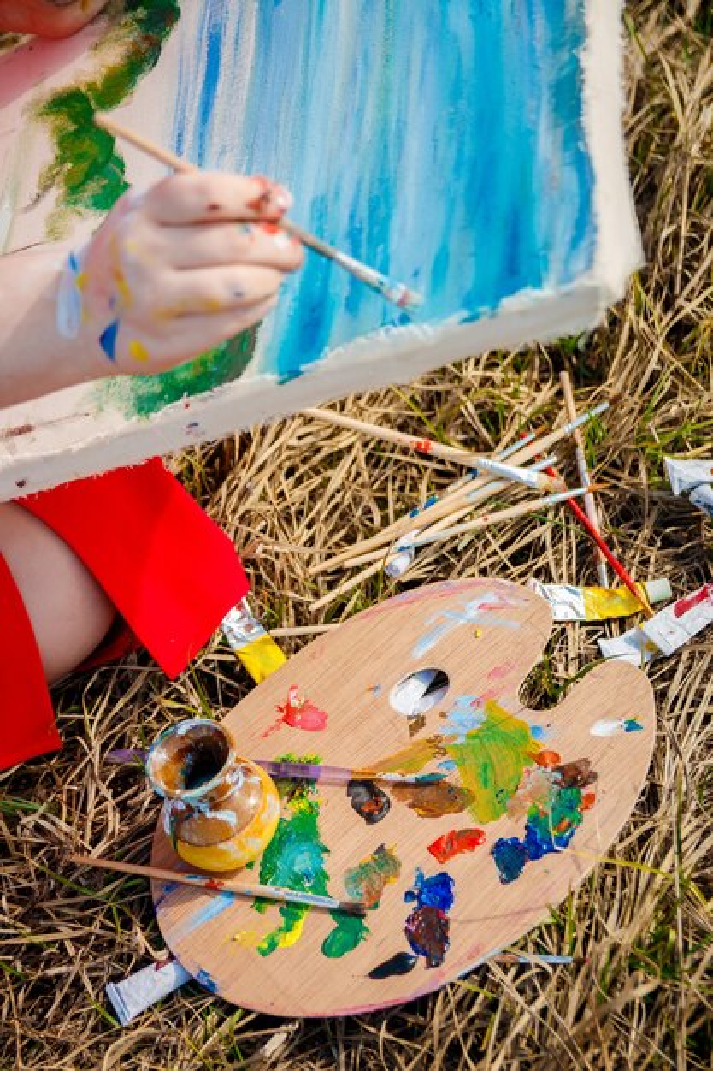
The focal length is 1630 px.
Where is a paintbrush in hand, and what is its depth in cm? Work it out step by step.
Pixel: (286, 224)
Opposite edges: (94, 115), (419, 303)
Apparent size = sqrt((419 - 94)^2 + (303 - 115)^2) = 375 px
Physical size: about 18.1 cm
Distance from the camera = focal length * physical size / apparent size = 1630 * 18.1 / 375 = 78.7 cm
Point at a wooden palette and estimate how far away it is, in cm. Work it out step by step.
Pixel: (481, 762)
Opposite edges: (214, 991), (618, 662)
Apparent size = sqrt((618 - 214)^2 + (991 - 662)^2) = 521 px
Physical size: about 30.8 cm
Distance from the camera = focal length * physical size / apparent size = 1630 * 30.8 / 521 = 96.4 cm
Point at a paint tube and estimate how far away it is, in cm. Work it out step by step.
Pixel: (597, 599)
Opposite edges: (534, 591), (669, 597)
Apparent size = sqrt((669 - 534)^2 + (597 - 591)^2) = 135 px
Physical size: about 9.0 cm
Distance from the camera = focal length * physical size / apparent size = 1630 * 9.0 / 135 = 108.7 cm
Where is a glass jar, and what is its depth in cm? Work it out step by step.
Pixel: (212, 796)
Opposite edges: (173, 726), (248, 861)
Apparent size = sqrt((248 - 173)^2 + (861 - 726)^2) = 154 px
Physical size: about 8.9 cm
Distance from the camera = focal length * physical size / apparent size = 1630 * 8.9 / 154 = 94.2 cm
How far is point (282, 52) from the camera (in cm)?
90.8
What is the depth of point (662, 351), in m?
1.18
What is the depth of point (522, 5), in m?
0.83
